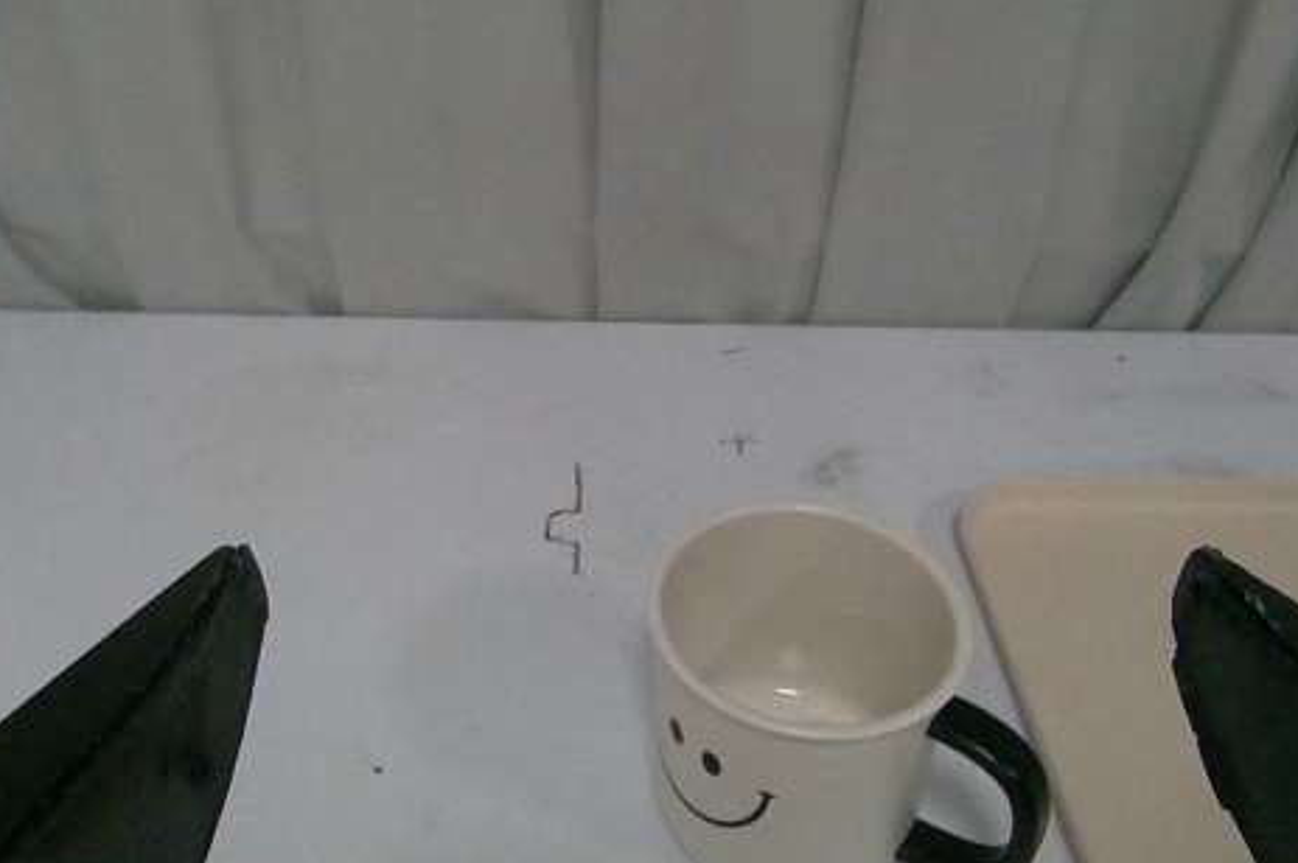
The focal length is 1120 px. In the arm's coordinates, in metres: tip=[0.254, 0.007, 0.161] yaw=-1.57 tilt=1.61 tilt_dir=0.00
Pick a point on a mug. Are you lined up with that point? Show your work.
Mug: at (808, 634)
Spot straight below the gripper: below the image
Gap right in the image ≈ 0.073 m
Gap up in the image ≈ 0.219 m
Image right, in the arm's axes = (cos(yaw), sin(yaw)) = (cos(-1.57), sin(-1.57)) = (0.001, -1.000)
Image up, in the arm's axes = (-sin(yaw), cos(yaw)) = (1.000, 0.001)
Move = gap right × image right + gap up × image up = 0.073 × (0.001, -1.000) + 0.219 × (1.000, 0.001) = (0.219, -0.073) m
New position = tip + move = (0.254, 0.007) + (0.219, -0.073) = (0.473, -0.066) m
Distance to move = √(0.219² + (-0.073)²) = 0.231 m
Lined up (within 0.02 m)? 0.231 ≥ 0.02, so no
